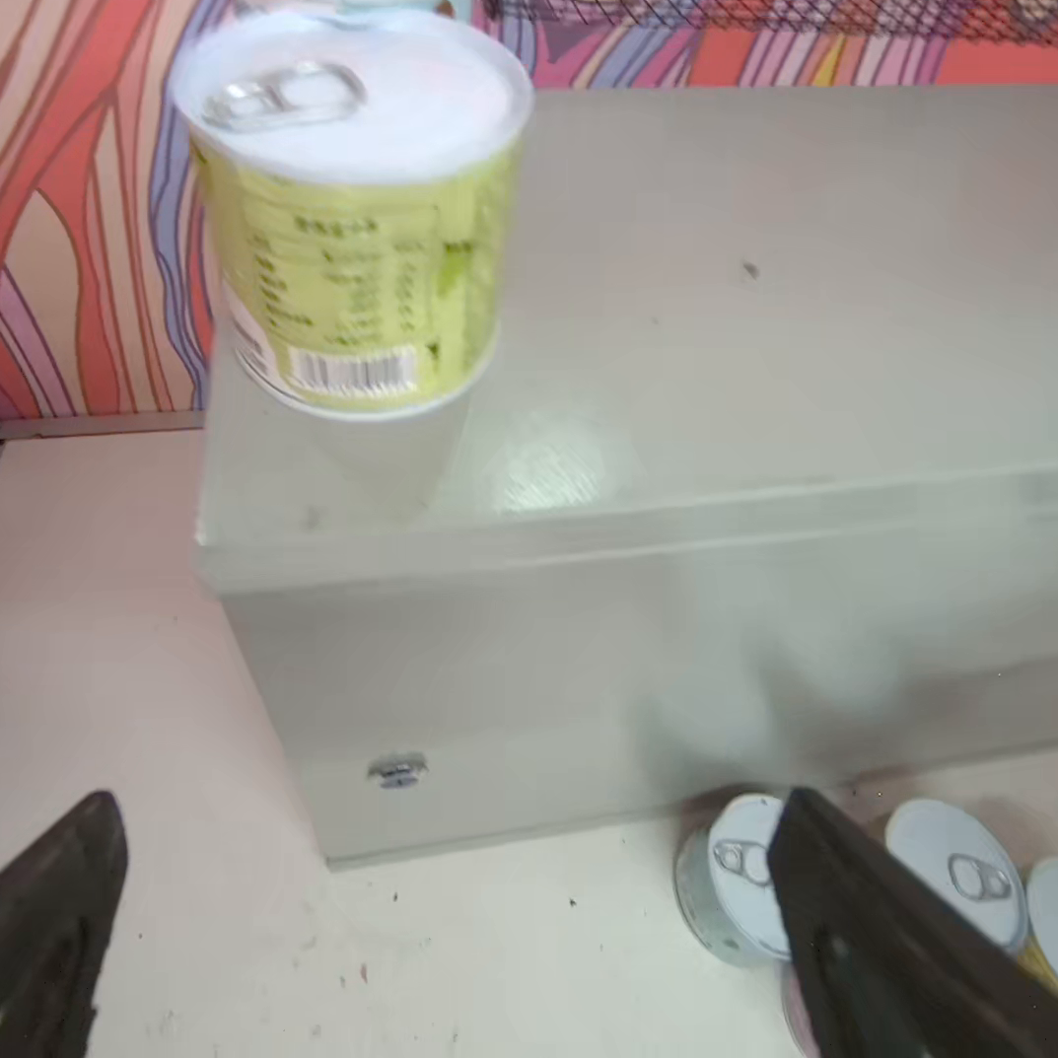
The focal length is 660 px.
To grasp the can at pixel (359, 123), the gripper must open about 6.3cm.
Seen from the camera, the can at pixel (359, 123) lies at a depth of 13.2cm.
